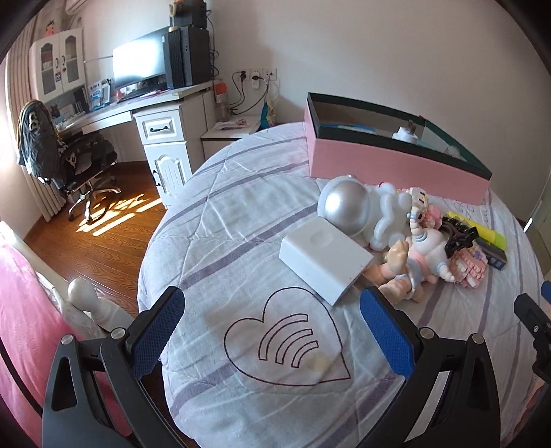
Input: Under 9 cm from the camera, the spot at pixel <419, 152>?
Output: no
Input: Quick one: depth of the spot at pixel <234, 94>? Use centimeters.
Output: 119.3 cm
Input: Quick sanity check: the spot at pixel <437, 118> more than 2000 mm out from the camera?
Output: no
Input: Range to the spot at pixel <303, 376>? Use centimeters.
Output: 8.8 cm
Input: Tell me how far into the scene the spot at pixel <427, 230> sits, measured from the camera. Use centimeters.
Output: 12.1 cm
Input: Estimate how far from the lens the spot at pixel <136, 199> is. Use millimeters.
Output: 1378 mm
